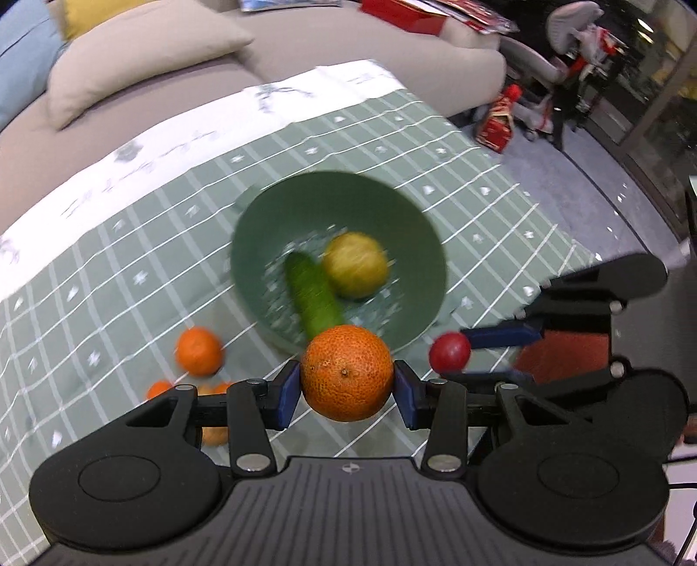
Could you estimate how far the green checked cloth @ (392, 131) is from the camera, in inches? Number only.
19.2
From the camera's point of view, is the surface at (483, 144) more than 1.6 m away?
No.
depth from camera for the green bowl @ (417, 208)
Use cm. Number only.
31.3
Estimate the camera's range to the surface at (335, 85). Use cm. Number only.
53.1
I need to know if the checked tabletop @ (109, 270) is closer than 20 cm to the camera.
No.
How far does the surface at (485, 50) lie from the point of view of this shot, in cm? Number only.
88.6
